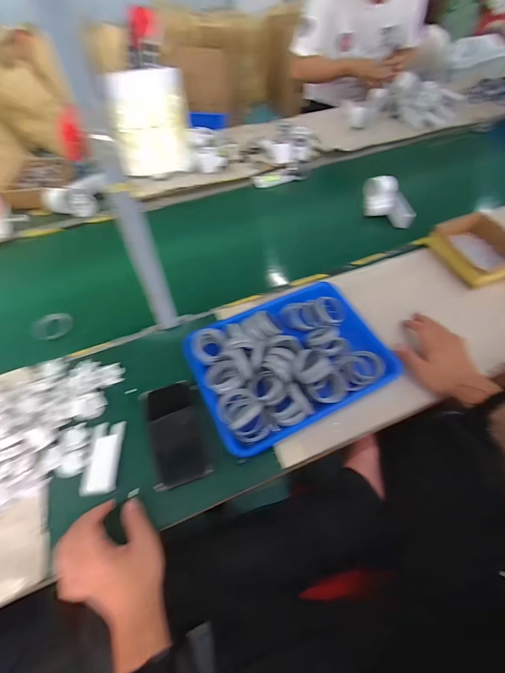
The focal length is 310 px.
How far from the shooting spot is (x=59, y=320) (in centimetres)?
67.1

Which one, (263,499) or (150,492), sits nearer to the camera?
(150,492)

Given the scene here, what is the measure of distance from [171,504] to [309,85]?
7.505ft

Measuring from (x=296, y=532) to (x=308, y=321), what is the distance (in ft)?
1.368

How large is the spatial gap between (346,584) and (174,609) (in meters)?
0.330

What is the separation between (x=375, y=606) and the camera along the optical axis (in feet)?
1.770

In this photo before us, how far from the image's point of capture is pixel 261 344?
0.558 meters

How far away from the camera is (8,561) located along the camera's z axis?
0.418m

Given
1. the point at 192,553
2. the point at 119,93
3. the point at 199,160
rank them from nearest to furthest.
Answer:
the point at 119,93 → the point at 192,553 → the point at 199,160

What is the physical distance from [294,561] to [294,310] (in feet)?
1.612

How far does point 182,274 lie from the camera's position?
751 mm

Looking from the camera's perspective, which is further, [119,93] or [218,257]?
[218,257]

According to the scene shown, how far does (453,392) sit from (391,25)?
1.933m

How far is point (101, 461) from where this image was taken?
488 mm

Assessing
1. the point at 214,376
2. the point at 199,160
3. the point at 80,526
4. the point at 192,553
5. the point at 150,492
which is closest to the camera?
the point at 80,526

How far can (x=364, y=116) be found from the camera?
4.284ft

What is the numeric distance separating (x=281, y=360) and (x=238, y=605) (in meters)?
0.491

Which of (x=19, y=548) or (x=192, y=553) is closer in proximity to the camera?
(x=19, y=548)

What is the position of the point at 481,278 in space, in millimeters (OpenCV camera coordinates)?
(515, -130, 710)

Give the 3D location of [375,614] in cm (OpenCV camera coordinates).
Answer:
(21.1, 47.7, 54.0)

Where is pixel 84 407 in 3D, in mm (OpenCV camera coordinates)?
(-282, 120, 528)

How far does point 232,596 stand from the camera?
615 mm

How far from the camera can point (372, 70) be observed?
1.436 metres
